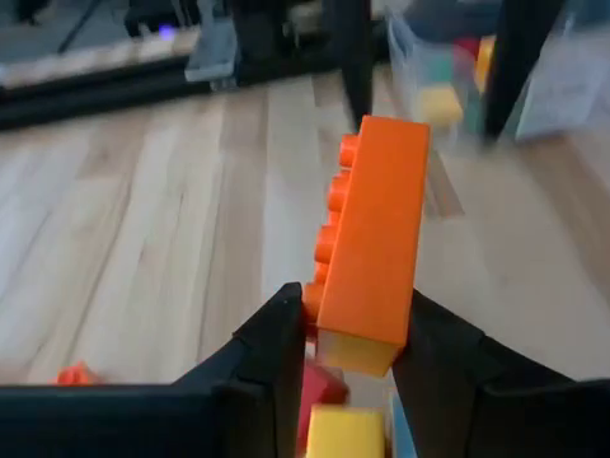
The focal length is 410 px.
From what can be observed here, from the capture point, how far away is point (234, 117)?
0.386 meters

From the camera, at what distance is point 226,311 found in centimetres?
24.1

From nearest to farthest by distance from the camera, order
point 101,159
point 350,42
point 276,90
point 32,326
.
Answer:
point 350,42
point 32,326
point 101,159
point 276,90

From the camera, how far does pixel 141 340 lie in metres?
0.237

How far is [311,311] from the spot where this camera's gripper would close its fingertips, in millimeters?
18

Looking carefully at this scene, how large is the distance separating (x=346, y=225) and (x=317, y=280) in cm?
1.5

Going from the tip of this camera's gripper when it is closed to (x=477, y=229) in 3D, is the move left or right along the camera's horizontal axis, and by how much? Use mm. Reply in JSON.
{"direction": "right", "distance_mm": 95}

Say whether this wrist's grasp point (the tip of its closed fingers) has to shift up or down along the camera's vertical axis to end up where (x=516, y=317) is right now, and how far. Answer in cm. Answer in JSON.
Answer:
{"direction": "down", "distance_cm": 2.5}

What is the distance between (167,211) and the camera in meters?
0.311

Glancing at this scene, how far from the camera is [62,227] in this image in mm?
318

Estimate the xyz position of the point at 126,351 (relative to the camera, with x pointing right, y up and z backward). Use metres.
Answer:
(-0.102, -0.070, -0.233)

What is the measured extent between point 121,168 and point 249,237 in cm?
15.9

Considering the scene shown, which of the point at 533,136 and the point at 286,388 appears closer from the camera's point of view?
the point at 286,388

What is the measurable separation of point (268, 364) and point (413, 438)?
0.041 m

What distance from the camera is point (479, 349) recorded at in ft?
0.225

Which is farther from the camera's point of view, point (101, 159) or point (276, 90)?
point (276, 90)

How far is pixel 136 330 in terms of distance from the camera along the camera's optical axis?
0.242 metres

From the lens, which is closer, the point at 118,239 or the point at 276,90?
the point at 118,239

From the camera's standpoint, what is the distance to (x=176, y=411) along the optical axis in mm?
35

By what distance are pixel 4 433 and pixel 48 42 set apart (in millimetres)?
3611

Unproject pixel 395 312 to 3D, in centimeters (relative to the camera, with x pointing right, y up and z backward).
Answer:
(1.9, -1.8, -8.7)

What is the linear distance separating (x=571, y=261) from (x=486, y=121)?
0.467 feet

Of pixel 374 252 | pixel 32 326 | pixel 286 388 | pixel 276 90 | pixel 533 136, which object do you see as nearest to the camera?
pixel 286 388

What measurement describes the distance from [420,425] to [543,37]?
10.8 centimetres

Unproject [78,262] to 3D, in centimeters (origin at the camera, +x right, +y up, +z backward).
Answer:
(-16.1, -2.4, -28.9)

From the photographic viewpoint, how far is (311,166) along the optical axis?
0.319 metres

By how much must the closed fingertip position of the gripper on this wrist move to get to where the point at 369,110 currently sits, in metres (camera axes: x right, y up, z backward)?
(0.011, 0.060, -0.028)
